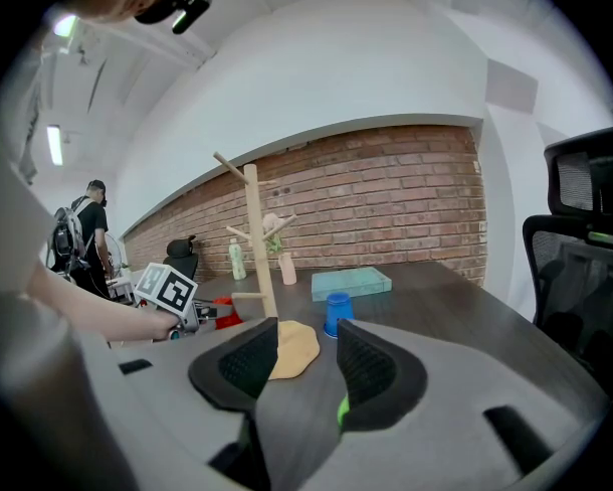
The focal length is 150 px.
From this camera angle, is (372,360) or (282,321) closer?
(372,360)

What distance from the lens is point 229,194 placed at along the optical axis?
0.944m

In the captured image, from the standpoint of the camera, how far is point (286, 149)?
0.773 metres

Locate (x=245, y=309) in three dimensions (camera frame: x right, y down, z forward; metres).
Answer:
(-0.191, 0.201, 0.436)

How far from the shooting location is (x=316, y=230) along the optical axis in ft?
2.592

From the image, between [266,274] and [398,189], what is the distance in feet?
2.326

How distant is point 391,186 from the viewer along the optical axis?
64.1 cm

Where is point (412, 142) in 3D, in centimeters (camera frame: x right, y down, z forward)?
(52.2, -50.5, 56.6)

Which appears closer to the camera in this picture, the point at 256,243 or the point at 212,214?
the point at 256,243

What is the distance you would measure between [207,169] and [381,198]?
104.5 cm

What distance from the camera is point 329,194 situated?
74.2 centimetres

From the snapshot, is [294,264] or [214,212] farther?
[214,212]

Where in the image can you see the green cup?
(344, 410)

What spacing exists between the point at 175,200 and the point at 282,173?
1.226 meters

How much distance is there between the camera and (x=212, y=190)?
0.993 meters

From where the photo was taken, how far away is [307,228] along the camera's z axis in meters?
0.804

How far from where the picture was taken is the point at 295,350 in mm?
241

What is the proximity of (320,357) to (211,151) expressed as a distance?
116.5 cm

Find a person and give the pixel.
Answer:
(95, 221)
